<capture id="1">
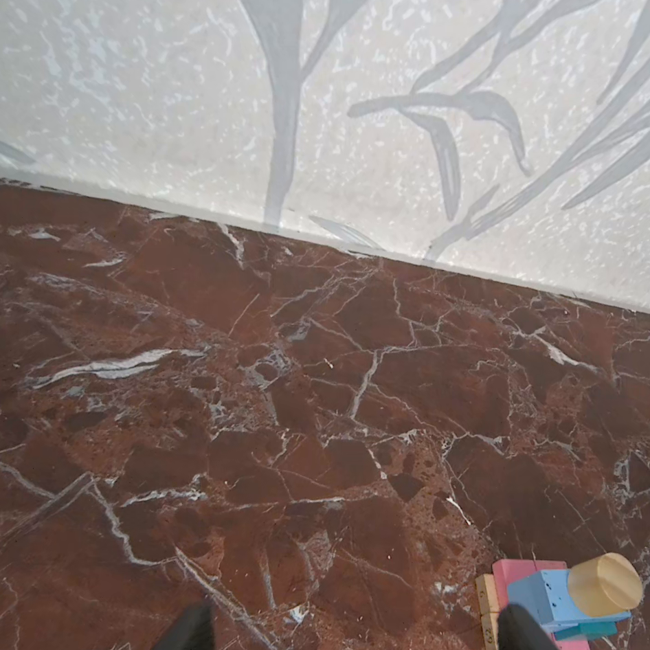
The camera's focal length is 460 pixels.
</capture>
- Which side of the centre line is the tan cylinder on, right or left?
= right
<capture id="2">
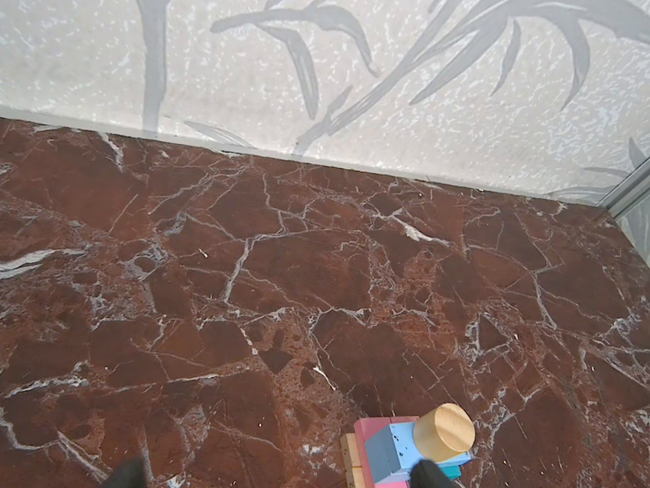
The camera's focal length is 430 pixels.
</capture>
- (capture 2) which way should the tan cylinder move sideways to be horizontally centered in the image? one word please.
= left
